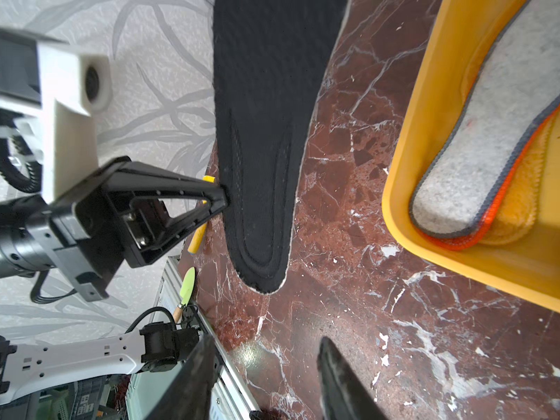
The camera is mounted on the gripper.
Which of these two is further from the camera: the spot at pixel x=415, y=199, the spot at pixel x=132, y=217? The spot at pixel x=415, y=199.
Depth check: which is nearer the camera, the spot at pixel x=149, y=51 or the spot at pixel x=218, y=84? the spot at pixel x=218, y=84
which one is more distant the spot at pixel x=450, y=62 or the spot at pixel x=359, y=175 That's the spot at pixel x=359, y=175.
